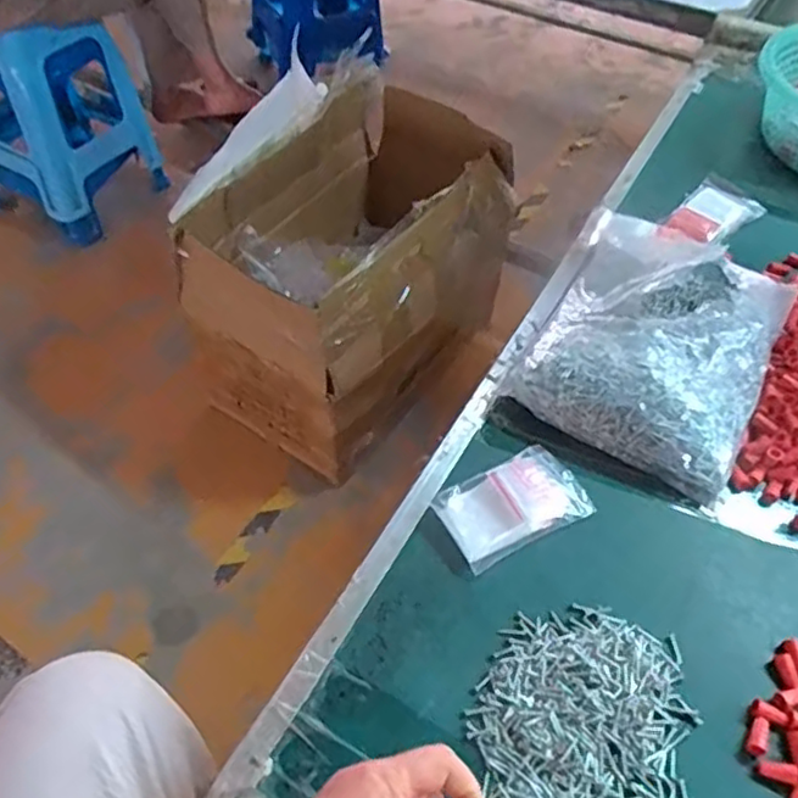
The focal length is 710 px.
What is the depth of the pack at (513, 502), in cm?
57.9
